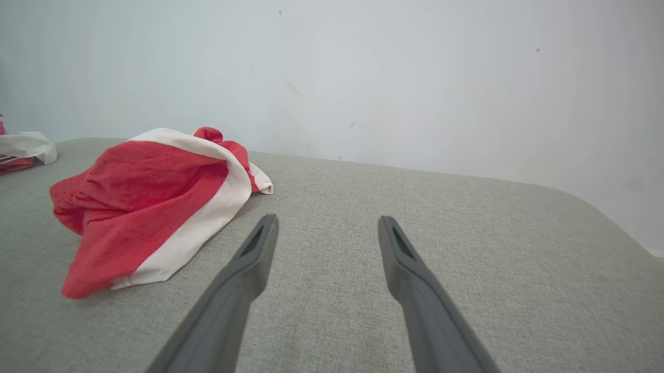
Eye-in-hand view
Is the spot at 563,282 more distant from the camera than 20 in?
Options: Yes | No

No

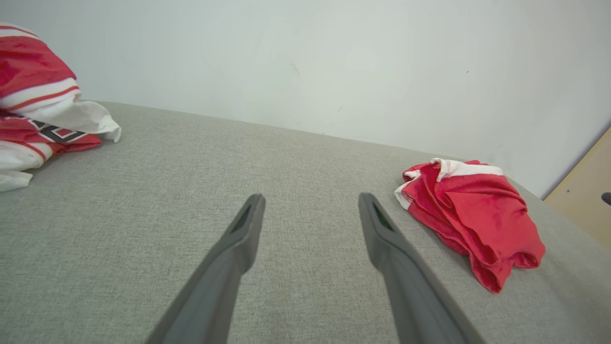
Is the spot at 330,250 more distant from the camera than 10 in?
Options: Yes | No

No

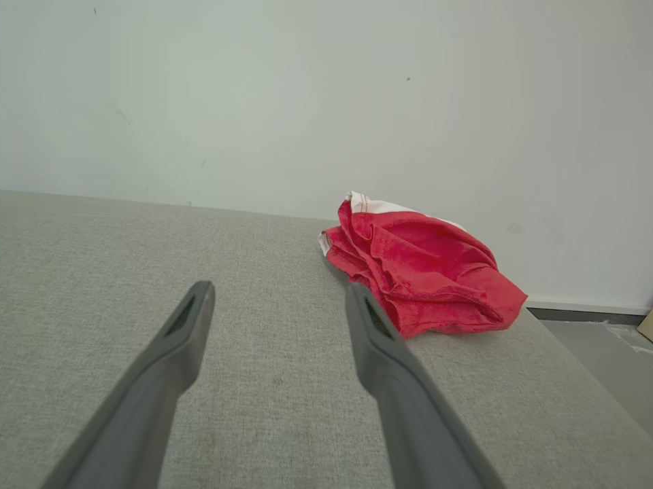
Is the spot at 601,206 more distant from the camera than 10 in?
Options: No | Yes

Yes

